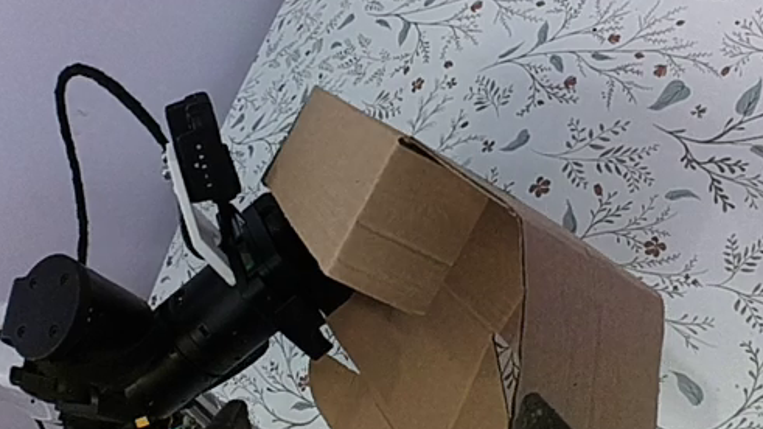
To get to the floral cloth at (623, 30), must the plain brown cardboard box at (375, 219) move right or left in the picture?
right

If the robot picked up the floral cloth at (623, 30) and carried it to the plain brown cardboard box at (375, 219), would that object end up farther from the camera or closer to it than where it started?
closer

If the gripper has to get away from the floral cloth at (623, 30), which way should it move vertically in the image, down or up?
down

